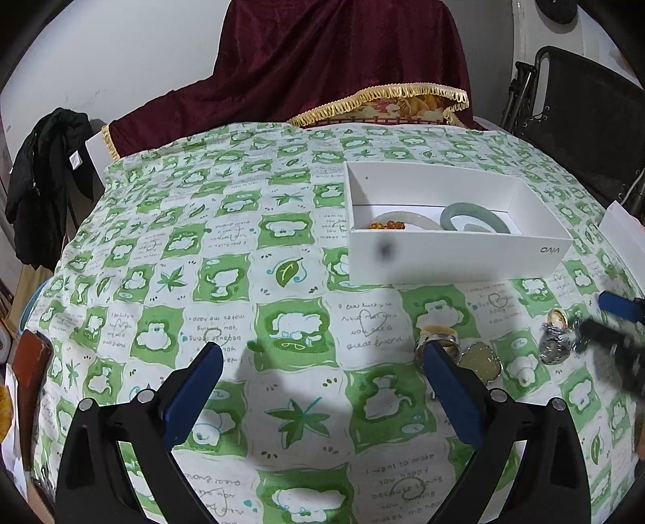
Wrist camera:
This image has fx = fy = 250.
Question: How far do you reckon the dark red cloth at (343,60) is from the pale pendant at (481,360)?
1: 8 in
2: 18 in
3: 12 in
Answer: 2

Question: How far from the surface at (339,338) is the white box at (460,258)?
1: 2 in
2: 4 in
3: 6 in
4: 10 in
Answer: 2

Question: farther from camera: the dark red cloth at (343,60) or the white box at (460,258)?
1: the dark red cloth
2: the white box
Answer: 1

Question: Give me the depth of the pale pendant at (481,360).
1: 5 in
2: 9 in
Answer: 1

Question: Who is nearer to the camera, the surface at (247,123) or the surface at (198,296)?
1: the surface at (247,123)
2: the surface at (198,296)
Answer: 2

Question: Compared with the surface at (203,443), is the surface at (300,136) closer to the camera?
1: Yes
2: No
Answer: 2

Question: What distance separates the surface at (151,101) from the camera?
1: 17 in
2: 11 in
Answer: 2

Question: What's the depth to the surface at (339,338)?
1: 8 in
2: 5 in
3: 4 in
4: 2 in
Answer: 2

